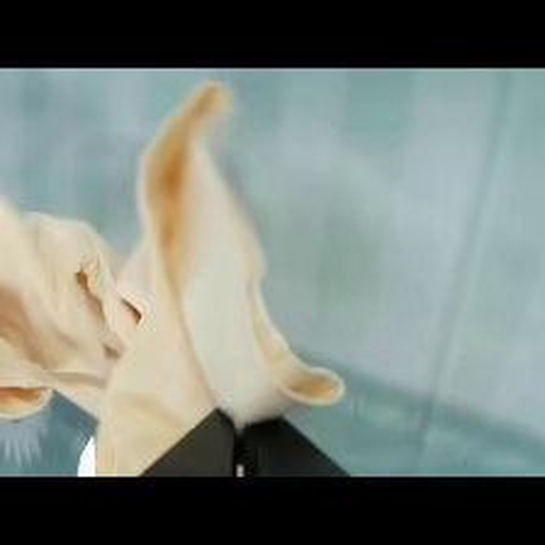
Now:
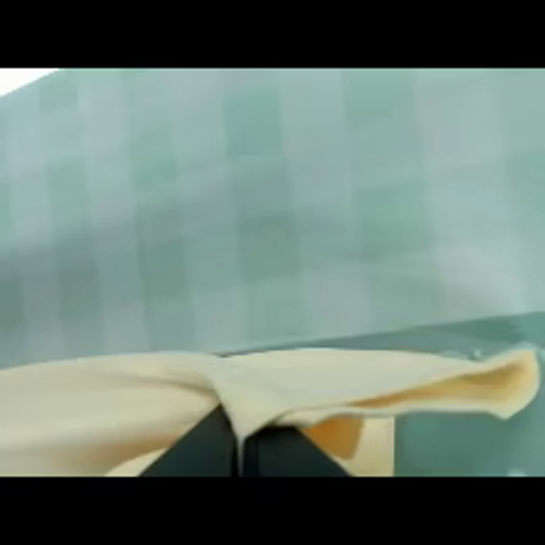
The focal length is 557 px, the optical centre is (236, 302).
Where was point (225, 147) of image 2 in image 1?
out of view
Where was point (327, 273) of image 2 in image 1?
out of view
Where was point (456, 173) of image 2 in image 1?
out of view
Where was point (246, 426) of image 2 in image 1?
moved
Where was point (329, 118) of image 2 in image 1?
out of view
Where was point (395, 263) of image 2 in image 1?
out of view
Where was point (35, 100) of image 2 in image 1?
out of view
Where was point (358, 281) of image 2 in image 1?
out of view
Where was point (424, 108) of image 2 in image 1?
out of view
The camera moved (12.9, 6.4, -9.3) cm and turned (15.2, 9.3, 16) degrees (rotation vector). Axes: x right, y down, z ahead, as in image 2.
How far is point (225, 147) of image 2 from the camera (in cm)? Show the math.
Same point in image 1: out of view, so can't triangulate
Depth ≈ 36.8 cm
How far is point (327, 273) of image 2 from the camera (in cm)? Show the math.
Same point in image 1: out of view, so can't triangulate
Depth ≈ 33.7 cm
